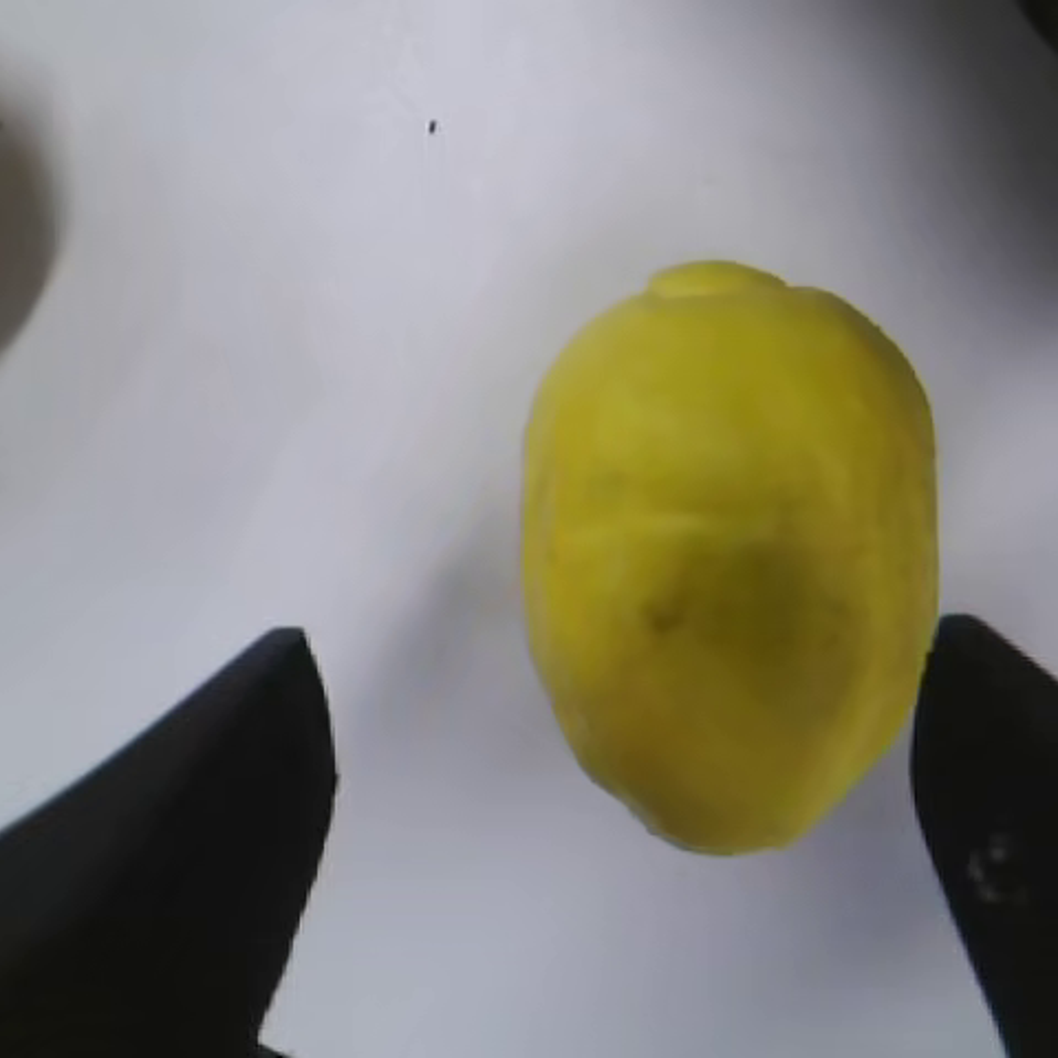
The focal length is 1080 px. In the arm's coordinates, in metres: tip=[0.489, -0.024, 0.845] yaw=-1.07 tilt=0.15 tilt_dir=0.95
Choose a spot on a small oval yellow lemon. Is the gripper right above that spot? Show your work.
Small oval yellow lemon: pixel (728, 552)
Going straight down, the gripper lands at: (634, 664)
Error right in the image ~ 0.011 m
Error up in the image ~ 0.014 m
Image right, in the arm's axes = (cos(yaw), sin(yaw)) = (cos(-1.07), sin(-1.07)) = (0.480, -0.877)
Image up, in the arm's axes = (-sin(yaw), cos(yaw)) = (0.877, 0.480)
Move = error right * image right + error up * image up = 0.011 * (0.480, -0.877) + 0.014 * (0.877, 0.480) = (0.018, -0.003) m
New position = tip + move = (0.489, -0.024) + (0.018, -0.003) = (0.507, -0.027) m
Distance to move = sqrt(0.018**2 + (-0.003)**2) = 0.018 m
Lined up (within 0.02 m)? 0.018 < 0.02, so yes
